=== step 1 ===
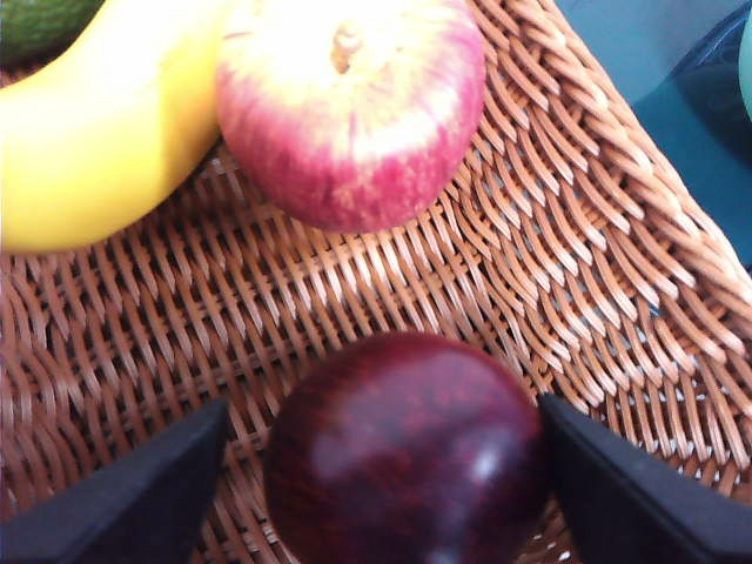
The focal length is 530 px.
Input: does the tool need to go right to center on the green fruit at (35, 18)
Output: No.
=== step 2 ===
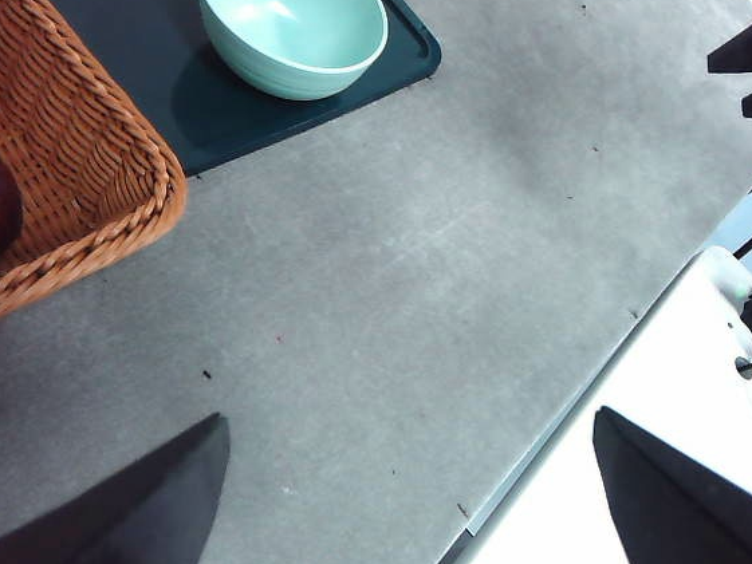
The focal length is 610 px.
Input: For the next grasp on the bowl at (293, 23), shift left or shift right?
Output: Left.
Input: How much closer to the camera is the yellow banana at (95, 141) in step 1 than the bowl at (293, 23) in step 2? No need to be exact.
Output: 0.32 meters.
